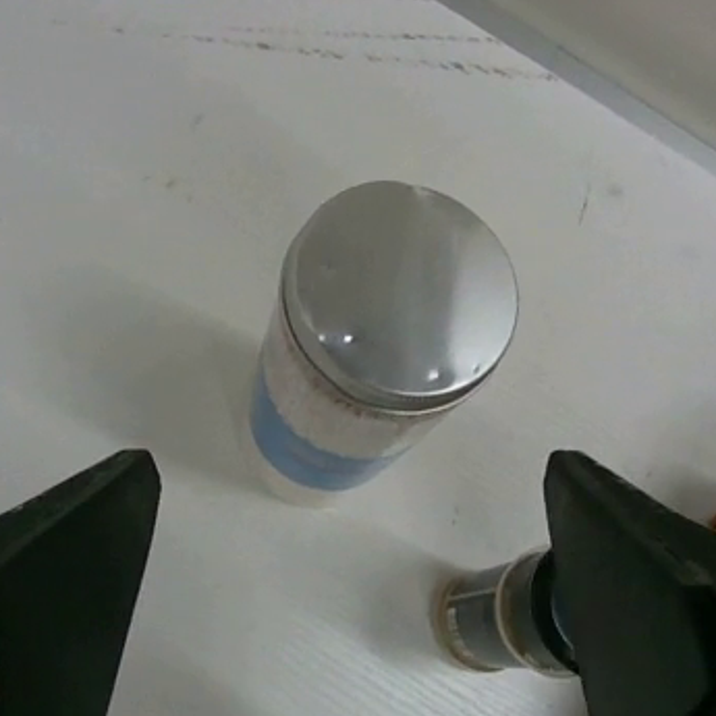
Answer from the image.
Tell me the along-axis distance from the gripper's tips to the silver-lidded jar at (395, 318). 49 millimetres
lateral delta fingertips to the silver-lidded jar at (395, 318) Right 10 millimetres
